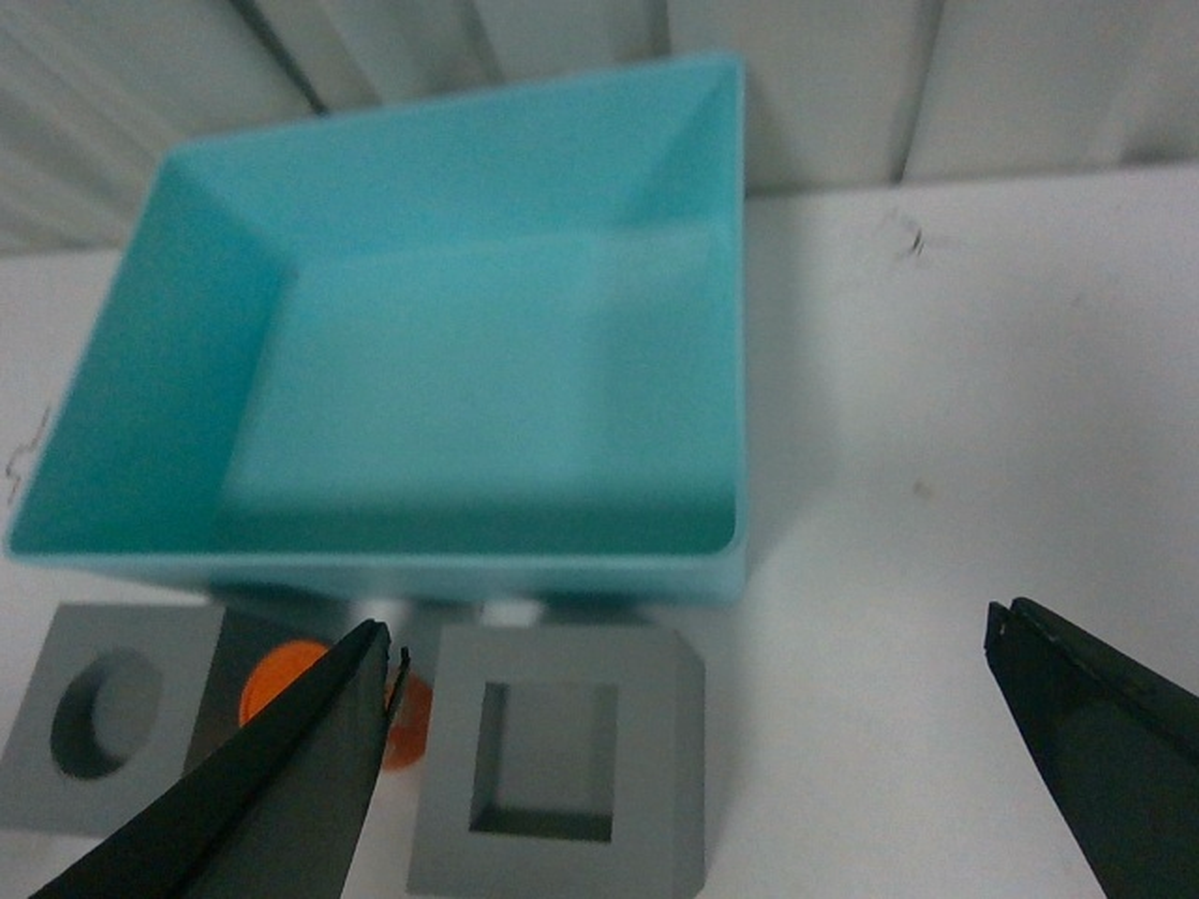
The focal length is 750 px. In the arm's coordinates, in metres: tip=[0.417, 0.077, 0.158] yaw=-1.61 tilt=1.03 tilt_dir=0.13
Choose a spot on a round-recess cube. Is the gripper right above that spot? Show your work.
Round-recess cube: at (113, 710)
Spot straight below the gripper: (764, 779)
Gap right in the image ≈ -0.266 m
Gap up in the image ≈ 0.021 m
Image right, in the arm's axes = (cos(yaw), sin(yaw)) = (cos(-1.61), sin(-1.61)) = (-0.039, -0.999)
Image up, in the arm's axes = (-sin(yaw), cos(yaw)) = (0.999, -0.039)
Move = gap right · image right + gap up · image up = -0.266 · (-0.039, -0.999) + 0.021 · (0.999, -0.039) = (0.031, 0.265) m
Target = tip + move = (0.417, 0.077) + (0.031, 0.265) = (0.448, 0.342) m
Distance to move = √(0.031² + 0.265²) = 0.267 m
Lined up (within 0.02 m)? 0.267 ≥ 0.02, so no
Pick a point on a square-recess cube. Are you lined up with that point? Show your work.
Square-recess cube: at (553, 759)
Spot straight below the gripper: (764, 779)
Gap right in the image ≈ -0.069 m
Gap up in the image ≈ 0.001 m
Image right, in the arm's axes = (cos(yaw), sin(yaw)) = (cos(-1.61), sin(-1.61)) = (-0.039, -0.999)
Image up, in the arm's axes = (-sin(yaw), cos(yaw)) = (0.999, -0.039)
Move = gap right · image right + gap up · image up = -0.069 · (-0.039, -0.999) + 0.001 · (0.999, -0.039) = (0.004, 0.069) m
Target = tip + move = (0.417, 0.077) + (0.004, 0.069) = (0.421, 0.146) m
Distance to move = √(0.004² + 0.069²) = 0.069 m
Lined up (within 0.02 m)? 0.069 ≥ 0.02, so no
